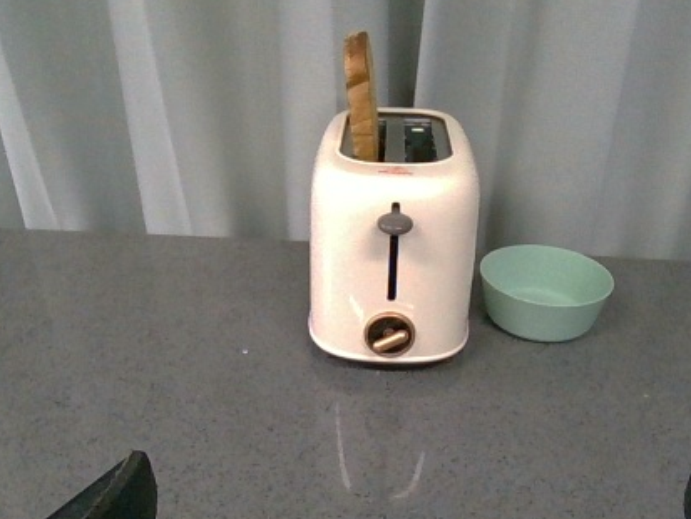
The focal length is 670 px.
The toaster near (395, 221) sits 372 mm from the gripper's fingertips.
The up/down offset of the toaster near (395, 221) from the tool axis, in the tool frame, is 90 mm down.
